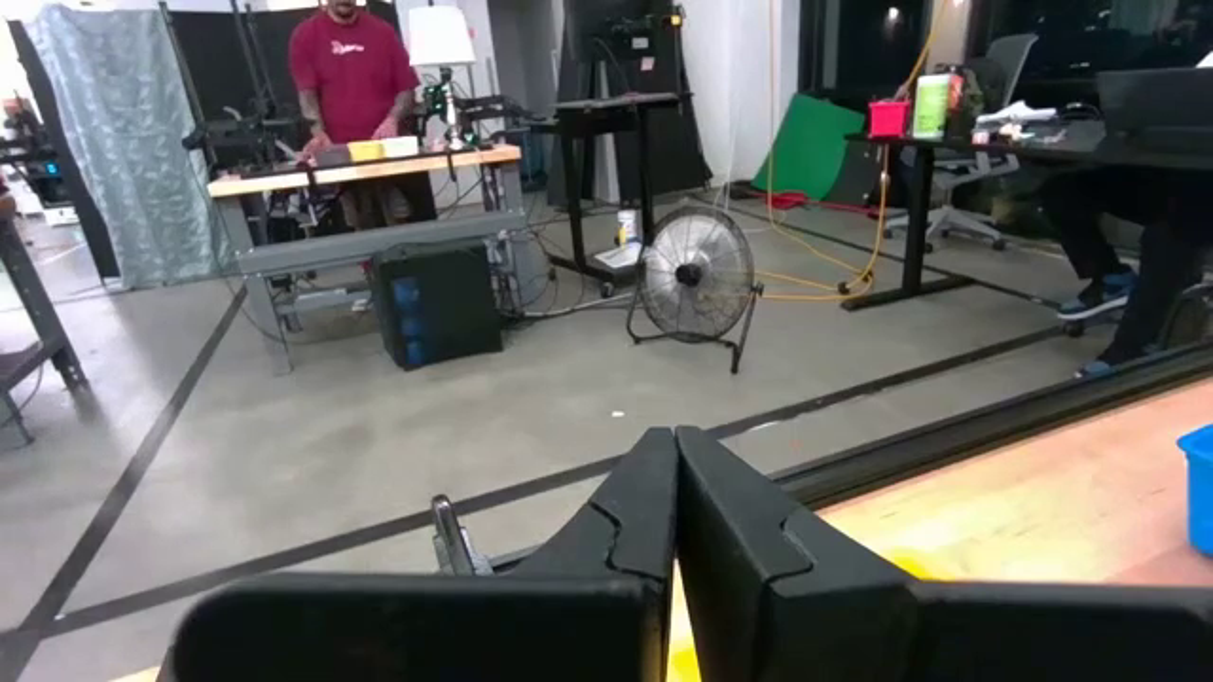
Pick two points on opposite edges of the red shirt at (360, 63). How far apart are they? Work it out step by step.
Physical span ≈ 39.8 cm
Edge pixels: (318, 91), (399, 38)
Apparent span = √((399 - 318)² + (91 - 38)²) = 97 px
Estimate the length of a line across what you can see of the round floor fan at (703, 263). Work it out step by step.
Physical span ≈ 50.6 cm
Edge pixels: (682, 339), (719, 211)
Apparent span = √((719 - 682)² + (339 - 211)²) = 133 px
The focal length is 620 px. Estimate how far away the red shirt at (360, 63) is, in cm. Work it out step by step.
Depth = focal length × physical span / apparent span = 620 × 39.8 / 97 = 254.4 cm
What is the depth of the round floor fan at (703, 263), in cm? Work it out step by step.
Depth = focal length × physical span / apparent span = 620 × 50.6 / 133 = 235.9 cm
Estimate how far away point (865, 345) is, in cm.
239.0
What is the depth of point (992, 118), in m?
2.232
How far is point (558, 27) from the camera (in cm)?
277.9
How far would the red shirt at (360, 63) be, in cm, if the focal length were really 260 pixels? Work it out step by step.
Depth = focal length × physical span / apparent span = 260 × 39.8 / 97 = 106.7 cm
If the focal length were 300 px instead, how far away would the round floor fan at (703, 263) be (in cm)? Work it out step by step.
Depth = focal length × physical span / apparent span = 300 × 50.6 / 133 = 114.1 cm
